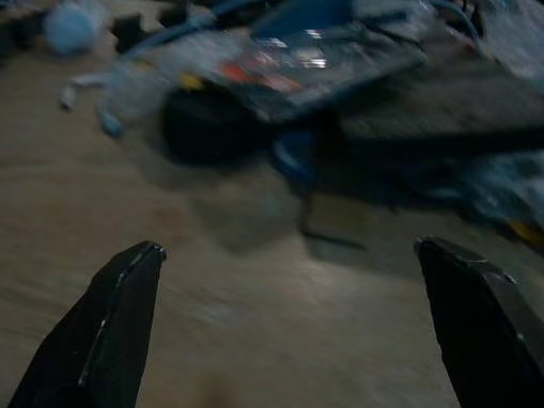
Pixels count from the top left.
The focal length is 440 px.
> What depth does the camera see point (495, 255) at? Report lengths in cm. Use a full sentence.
In camera coordinates, point (495, 255) has a depth of 27.9 centimetres.
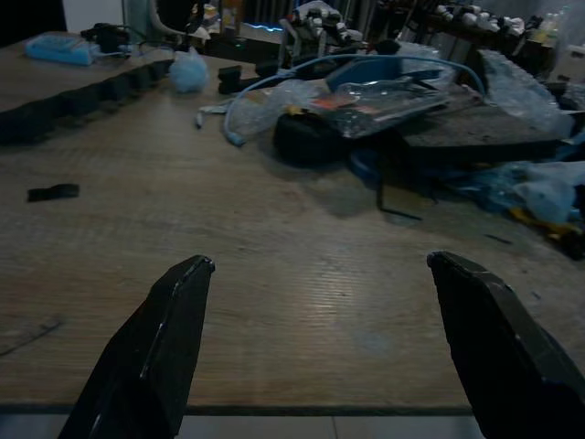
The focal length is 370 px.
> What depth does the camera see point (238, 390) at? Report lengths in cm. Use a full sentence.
In camera coordinates, point (238, 390) has a depth of 18.4 centimetres.
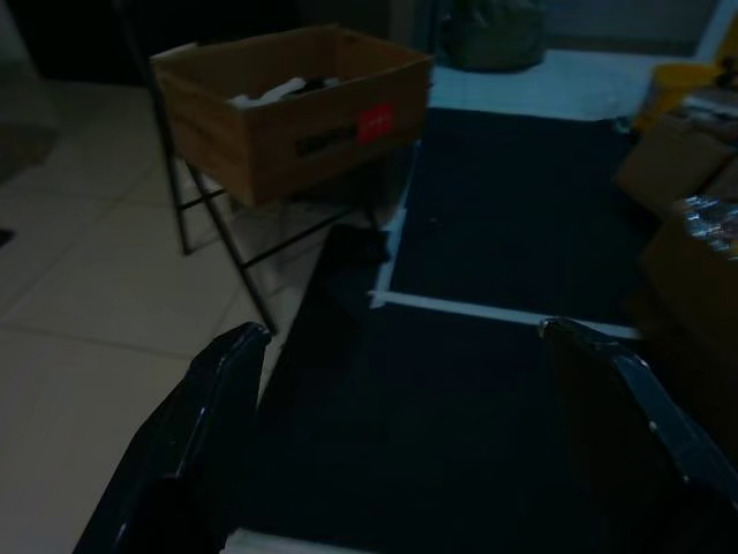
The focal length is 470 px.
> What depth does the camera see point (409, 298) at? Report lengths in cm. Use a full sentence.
In camera coordinates, point (409, 298) has a depth of 115.5 centimetres.
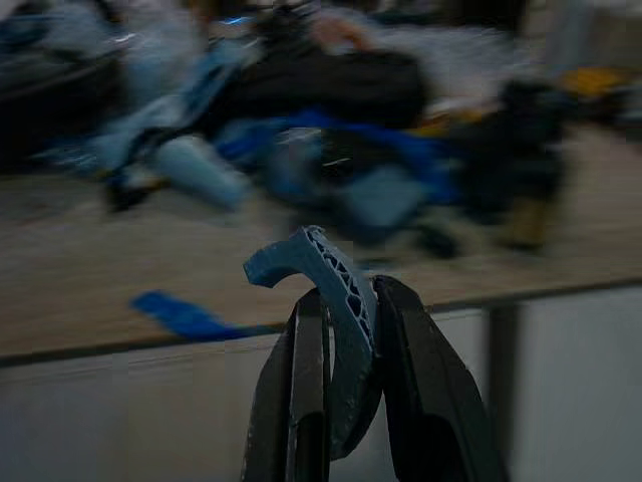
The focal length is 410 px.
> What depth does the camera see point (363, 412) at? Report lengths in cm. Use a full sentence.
In camera coordinates, point (363, 412) has a depth of 8.3 centimetres.
